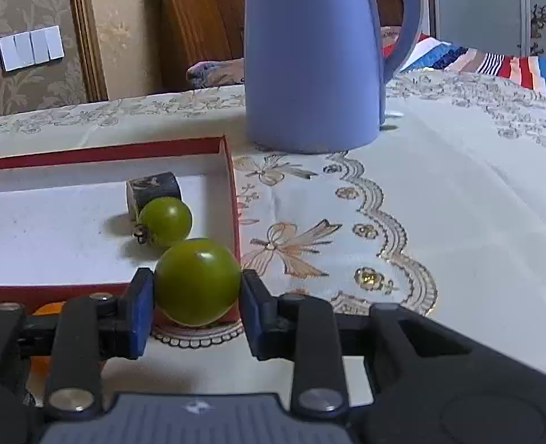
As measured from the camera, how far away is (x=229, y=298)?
136 millimetres

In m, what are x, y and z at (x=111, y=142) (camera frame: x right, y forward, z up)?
(-0.187, 0.465, 0.092)

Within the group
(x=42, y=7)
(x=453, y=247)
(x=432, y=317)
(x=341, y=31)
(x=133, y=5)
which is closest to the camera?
(x=432, y=317)

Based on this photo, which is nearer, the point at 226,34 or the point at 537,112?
the point at 537,112

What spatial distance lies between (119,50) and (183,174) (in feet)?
3.150

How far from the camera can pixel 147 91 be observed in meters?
1.243

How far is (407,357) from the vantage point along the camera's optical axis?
0.245ft

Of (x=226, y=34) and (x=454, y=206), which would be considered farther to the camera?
(x=226, y=34)

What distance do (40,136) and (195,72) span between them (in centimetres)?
73.5

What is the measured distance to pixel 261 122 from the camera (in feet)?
1.395

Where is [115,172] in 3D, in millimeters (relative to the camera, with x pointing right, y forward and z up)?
(-139, 356, 43)

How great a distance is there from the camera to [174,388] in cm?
18.0

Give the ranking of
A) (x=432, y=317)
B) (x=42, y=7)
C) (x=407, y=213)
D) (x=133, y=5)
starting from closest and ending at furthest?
(x=432, y=317) → (x=407, y=213) → (x=42, y=7) → (x=133, y=5)

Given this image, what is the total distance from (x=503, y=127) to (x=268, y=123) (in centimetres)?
28.9

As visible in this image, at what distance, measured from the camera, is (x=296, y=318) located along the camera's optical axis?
102mm

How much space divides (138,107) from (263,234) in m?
0.402

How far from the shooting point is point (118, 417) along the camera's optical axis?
0.054 metres

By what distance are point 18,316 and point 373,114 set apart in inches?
15.81

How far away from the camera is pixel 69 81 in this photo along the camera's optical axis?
100.3cm

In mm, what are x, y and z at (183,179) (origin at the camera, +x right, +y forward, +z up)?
(-77, 358, 36)

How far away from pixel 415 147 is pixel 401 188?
0.092m

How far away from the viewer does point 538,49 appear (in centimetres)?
267.6

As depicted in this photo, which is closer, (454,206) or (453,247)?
(453,247)
